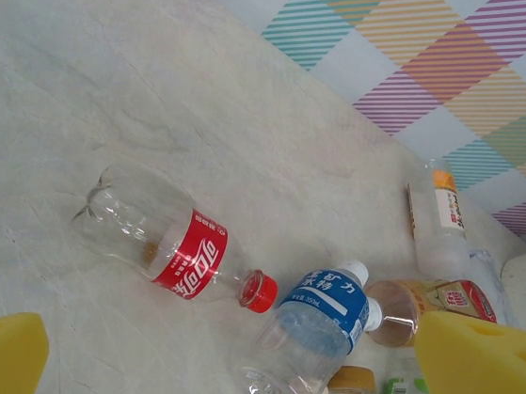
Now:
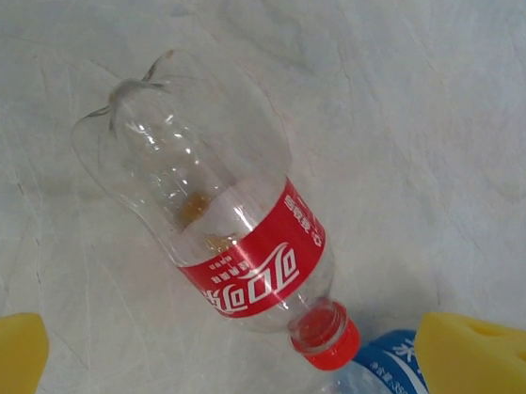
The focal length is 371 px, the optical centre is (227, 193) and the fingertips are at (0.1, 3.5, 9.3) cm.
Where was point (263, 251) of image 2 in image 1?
[194, 248]
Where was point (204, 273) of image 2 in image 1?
[169, 272]
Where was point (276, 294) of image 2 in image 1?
[211, 267]
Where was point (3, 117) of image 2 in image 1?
[18, 241]
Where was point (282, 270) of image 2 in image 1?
[209, 252]
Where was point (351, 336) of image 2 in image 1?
[270, 283]
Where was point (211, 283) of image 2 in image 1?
[175, 277]
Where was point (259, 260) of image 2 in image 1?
[194, 253]
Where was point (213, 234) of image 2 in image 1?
[166, 257]
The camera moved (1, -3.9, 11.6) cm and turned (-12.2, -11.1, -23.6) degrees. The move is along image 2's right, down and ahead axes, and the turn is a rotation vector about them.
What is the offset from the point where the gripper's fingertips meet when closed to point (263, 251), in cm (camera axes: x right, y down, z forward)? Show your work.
Same point in image 1: (194, 248)
Lens distortion: small
Corrected for the turn = (194, 248) rotated by (12.2, 11.1, 23.6) degrees = (261, 168)
Shift in y = 168 − 251 = -83 px
Pixels from centre = 168 − 193 = -25 px
Depth = (focal length × move down − pixels from centre × move ahead) ÷ shift = (371 × (-3.9) − (-25) × 11.6) ÷ (-83) = (-1446.9 − (-290)) ÷ (-83) = -1156.9 ÷ (-83) = 13.9 cm
Right of the camera = (x − centre x) × depth ÷ focal length = (263 − 227) × 13.9 ÷ 371 = 1.3 cm
Down from the camera = (y − centre y) × depth ÷ focal length = (251 − 193) × 13.9 ÷ 371 = 2.2 cm
From the fingertips = (right, down, depth) − fingertips = (1.3, 2.2, 13.9) − (0.1, 3.5, 9.3) = (1.2, -1.3, 4.6) cm
Between the fingers? no
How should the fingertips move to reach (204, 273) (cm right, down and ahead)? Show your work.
Same point in image 1: (169, 272)
Lens distortion: small
Corrected for the turn = (169, 272) rotated by (12.2, 11.1, 23.6) degrees = (230, 179)
Shift in y = 179 − 273 = -94 px
Pixels from centre = 179 − 193 = -14 px
Depth = (focal length × move down − pixels from centre × move ahead) ÷ shift = (371 × (-3.9) − (-14) × 11.6) ÷ (-94) = (-1446.9 − (-162.4)) ÷ (-94) = -1284.5 ÷ (-94) = 13.7 cm
Right of the camera = (x − centre x) × depth ÷ focal length = (204 − 227) × 13.7 ÷ 371 = -0.8 cm
Down from the camera = (y − centre y) × depth ÷ focal length = (273 − 193) × 13.7 ÷ 371 = 3.0 cm
From the fingertips = (right, down, depth) − fingertips = (-0.8, 3.0, 13.7) − (0.1, 3.5, 9.3) = (-0.9, -0.5, 4.4) cm
Between the fingers? no
